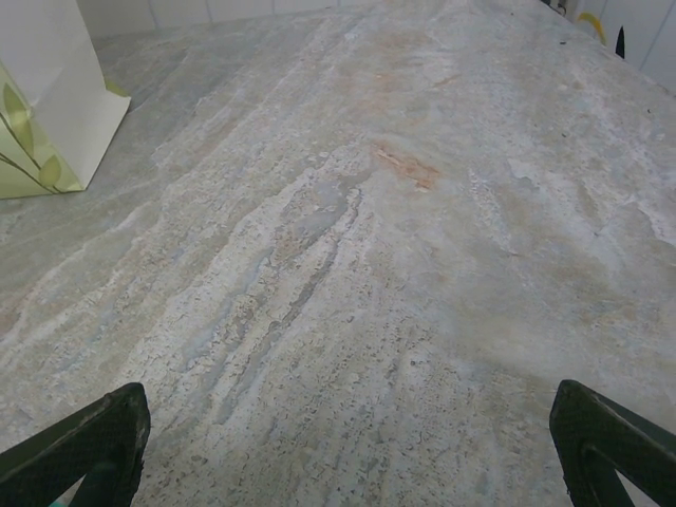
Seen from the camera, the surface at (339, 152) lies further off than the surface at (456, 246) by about 0.06 m.
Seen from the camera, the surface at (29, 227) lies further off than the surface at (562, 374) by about 0.08 m.
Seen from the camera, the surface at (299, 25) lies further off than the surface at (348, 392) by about 0.26 m.
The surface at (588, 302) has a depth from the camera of 0.16 m.
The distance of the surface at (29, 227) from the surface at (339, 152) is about 0.18 m.
